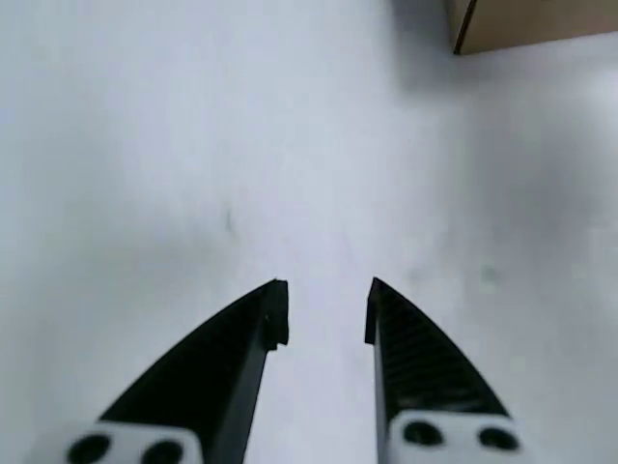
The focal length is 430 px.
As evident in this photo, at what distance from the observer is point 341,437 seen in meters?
0.210

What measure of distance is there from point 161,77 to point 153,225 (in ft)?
0.289

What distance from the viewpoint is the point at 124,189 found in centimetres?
24.8

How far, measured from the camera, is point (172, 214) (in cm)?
24.1

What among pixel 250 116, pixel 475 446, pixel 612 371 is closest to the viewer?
pixel 475 446

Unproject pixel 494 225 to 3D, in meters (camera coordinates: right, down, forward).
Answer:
(0.091, -0.003, 0.214)

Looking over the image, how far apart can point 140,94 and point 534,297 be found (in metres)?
0.239

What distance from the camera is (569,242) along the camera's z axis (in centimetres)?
20.8

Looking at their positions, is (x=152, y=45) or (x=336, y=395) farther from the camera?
(x=152, y=45)

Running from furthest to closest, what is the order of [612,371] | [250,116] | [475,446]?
[250,116], [612,371], [475,446]

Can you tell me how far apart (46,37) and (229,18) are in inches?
4.72

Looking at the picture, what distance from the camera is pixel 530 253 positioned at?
21.0 cm

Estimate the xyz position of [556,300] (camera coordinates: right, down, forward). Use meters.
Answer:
(0.116, 0.032, 0.205)

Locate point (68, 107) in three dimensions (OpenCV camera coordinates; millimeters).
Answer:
(-145, -74, 263)

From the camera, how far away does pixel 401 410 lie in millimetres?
82

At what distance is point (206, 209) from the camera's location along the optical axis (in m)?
0.239

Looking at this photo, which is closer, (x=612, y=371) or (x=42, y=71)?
(x=612, y=371)

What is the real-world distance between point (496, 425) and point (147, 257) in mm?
204

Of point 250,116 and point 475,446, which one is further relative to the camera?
point 250,116

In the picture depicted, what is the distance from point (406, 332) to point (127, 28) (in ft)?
0.834

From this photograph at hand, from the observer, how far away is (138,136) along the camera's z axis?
0.252 meters

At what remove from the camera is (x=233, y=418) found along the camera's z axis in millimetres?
87

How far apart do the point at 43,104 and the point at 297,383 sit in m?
0.223
